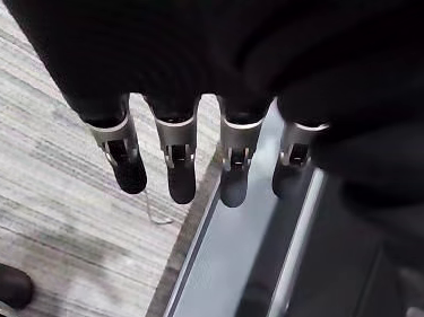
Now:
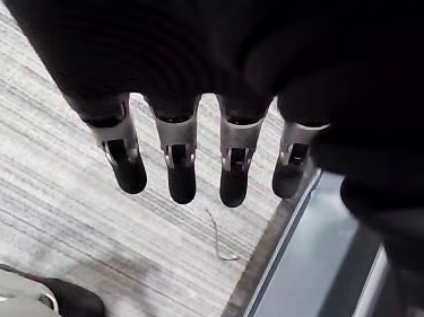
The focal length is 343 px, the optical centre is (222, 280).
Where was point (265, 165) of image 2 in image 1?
hidden
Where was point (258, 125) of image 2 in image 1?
on the gripper
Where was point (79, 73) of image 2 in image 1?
on the gripper
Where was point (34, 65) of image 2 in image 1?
out of view
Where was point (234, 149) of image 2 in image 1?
on the gripper
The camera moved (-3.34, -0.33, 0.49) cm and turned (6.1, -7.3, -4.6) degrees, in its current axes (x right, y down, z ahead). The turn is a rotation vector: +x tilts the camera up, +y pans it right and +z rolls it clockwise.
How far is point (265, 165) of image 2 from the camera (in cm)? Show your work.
Match in image 1: hidden, so can't triangulate
Estimated depth ≈ 63.7 cm
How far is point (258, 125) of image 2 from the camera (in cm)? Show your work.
Match in image 1: it moves with the camera, so can't triangulate
Estimated depth ≈ 13.4 cm
